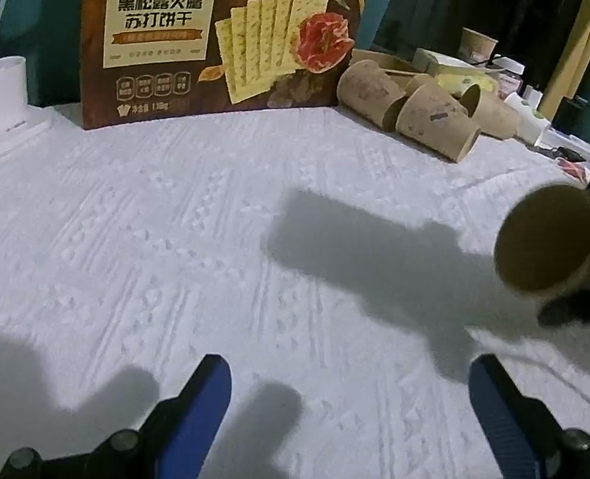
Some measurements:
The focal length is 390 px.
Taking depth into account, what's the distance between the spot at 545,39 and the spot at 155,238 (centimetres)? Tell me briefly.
126.8 cm
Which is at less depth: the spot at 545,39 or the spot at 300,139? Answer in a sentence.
I'd say the spot at 300,139.
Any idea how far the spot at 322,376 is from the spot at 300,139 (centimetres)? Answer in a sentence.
It comes to 27.4 cm.
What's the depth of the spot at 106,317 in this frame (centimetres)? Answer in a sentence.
It's 18.9 cm away.
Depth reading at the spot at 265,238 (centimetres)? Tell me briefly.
26.4 cm or so.
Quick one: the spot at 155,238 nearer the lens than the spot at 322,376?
No
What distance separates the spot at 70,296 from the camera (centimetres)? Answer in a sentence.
I'd estimate 19.4 cm.
